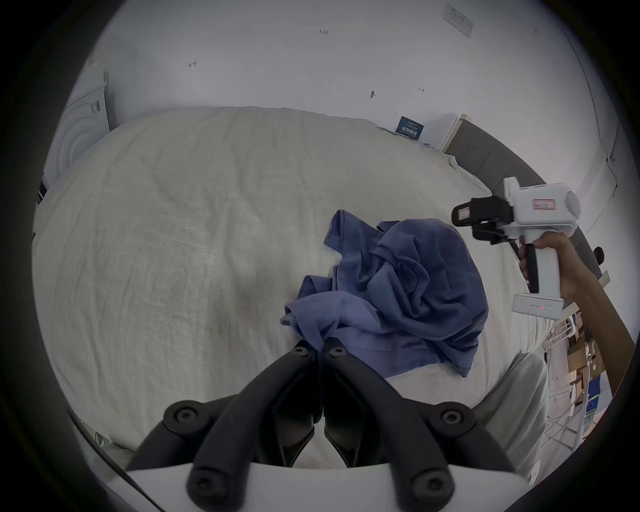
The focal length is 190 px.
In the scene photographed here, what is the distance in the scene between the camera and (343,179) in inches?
14.81

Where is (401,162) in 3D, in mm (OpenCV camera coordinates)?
(268, -315, 544)

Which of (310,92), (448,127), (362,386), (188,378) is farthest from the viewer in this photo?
(448,127)

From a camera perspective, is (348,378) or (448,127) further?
(448,127)

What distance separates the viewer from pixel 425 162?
632mm

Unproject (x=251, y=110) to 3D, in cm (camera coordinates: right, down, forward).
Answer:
(-29.8, -62.9, 61.9)

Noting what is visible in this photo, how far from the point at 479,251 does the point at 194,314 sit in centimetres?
58.8

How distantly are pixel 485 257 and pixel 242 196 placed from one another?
57.4 cm

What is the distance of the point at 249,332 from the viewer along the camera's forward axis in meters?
0.175

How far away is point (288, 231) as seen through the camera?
262 millimetres

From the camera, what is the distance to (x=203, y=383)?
132mm

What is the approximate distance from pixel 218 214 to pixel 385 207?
302 mm

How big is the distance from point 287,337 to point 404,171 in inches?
21.38

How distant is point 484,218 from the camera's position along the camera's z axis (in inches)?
8.50

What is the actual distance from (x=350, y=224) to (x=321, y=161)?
217 millimetres

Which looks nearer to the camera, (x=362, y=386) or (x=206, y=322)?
(x=362, y=386)

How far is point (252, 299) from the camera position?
0.196m

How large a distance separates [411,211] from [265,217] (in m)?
0.302

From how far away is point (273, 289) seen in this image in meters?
0.209

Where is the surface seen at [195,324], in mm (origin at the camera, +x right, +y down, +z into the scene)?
(-131, 71, 162)

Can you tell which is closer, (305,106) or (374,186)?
(374,186)

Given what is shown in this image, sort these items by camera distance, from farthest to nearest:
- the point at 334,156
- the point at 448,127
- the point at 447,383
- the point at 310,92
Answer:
the point at 448,127, the point at 310,92, the point at 334,156, the point at 447,383

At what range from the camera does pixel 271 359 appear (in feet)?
0.544
